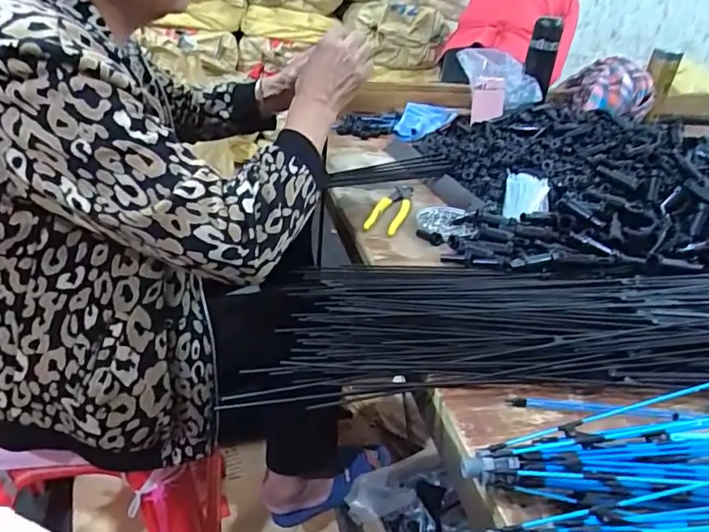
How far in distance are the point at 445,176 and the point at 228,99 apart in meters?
0.373

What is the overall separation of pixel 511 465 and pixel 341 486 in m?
0.677

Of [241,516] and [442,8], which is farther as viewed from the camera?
[442,8]

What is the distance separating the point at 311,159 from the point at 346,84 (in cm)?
12.6

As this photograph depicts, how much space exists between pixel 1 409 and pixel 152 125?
40.8cm

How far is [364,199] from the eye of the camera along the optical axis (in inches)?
32.31

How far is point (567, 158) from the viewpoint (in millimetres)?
895

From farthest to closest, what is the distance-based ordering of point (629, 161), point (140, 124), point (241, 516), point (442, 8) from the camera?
point (442, 8) > point (241, 516) > point (629, 161) > point (140, 124)

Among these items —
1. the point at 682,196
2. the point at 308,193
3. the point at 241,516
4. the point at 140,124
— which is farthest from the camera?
the point at 241,516

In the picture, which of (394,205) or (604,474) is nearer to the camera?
(604,474)

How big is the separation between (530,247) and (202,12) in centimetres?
183.2

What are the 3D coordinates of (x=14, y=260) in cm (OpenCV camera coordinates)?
(-37.4, -0.6, 58.0)

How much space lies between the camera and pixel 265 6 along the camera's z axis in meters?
2.044

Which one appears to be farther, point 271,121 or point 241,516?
point 241,516

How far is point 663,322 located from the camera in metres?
0.508

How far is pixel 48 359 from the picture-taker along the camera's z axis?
0.621 m

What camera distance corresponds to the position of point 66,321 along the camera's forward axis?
24.38 inches

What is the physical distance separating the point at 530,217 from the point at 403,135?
1.401 ft

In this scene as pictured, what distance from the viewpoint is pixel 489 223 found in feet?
2.293

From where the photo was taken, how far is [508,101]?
44.70 inches

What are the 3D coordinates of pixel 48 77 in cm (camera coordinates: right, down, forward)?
(-27.2, -16.8, 46.9)

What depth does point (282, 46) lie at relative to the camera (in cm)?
211.2

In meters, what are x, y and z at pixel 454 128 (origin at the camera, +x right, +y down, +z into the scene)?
(0.204, -0.280, 1.074)
